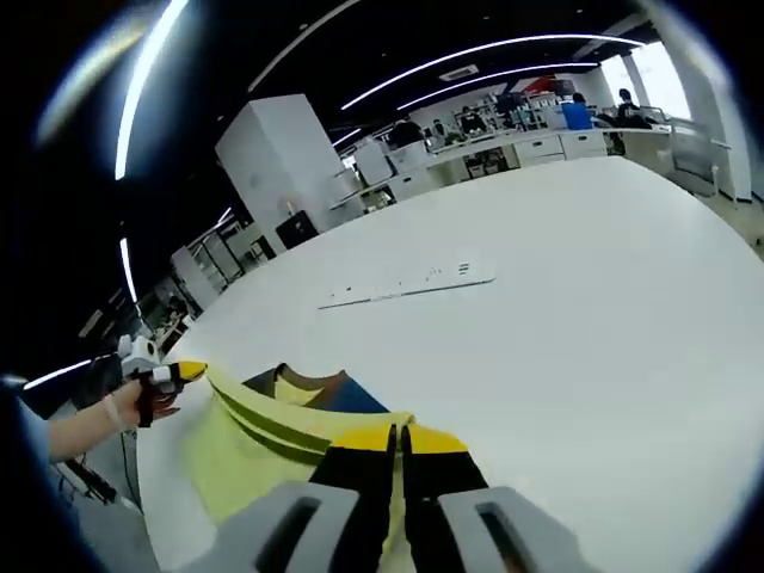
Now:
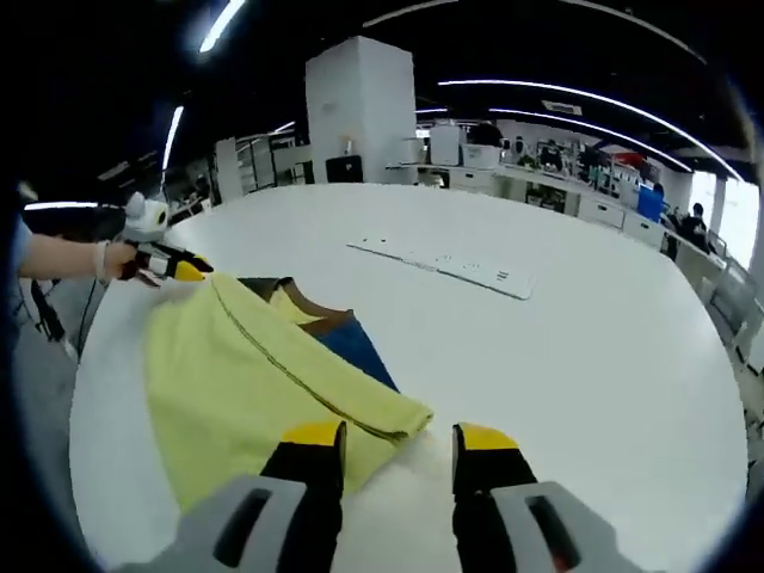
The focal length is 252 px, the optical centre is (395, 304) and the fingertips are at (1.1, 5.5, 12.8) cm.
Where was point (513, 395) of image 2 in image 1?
[518, 377]
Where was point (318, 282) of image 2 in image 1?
[307, 356]
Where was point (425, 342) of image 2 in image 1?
[418, 368]
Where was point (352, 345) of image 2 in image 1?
[357, 402]
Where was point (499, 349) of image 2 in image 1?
[487, 340]
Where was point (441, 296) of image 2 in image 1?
[415, 317]
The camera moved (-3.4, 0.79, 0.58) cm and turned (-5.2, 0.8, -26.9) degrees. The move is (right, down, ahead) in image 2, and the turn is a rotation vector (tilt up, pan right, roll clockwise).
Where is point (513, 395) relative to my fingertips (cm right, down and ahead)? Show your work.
Match in image 1: (518, 377)
Lens distortion: too large to triangulate
Estimated depth ≈ 16.1 cm
Right of the camera ≈ 8.6 cm
Down from the camera ≈ 6.6 cm
From the fingertips = (right, down, depth) − fingertips = (8.6, 6.6, 16.1) − (1.1, 5.5, 12.8) = (7.5, 1.1, 3.3) cm
Would the fingertips close on that exact spot? no
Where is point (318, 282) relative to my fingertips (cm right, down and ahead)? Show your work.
Match in image 1: (307, 356)
Lens distortion: too large to triangulate
Estimated depth ≈ 30.4 cm
Right of the camera ≈ -9.7 cm
Down from the camera ≈ -2.8 cm
From the fingertips = (right, down, depth) − fingertips = (-9.7, -2.8, 30.4) − (1.1, 5.5, 12.8) = (-10.8, -8.3, 17.6) cm
Would the fingertips close on that exact spot? no
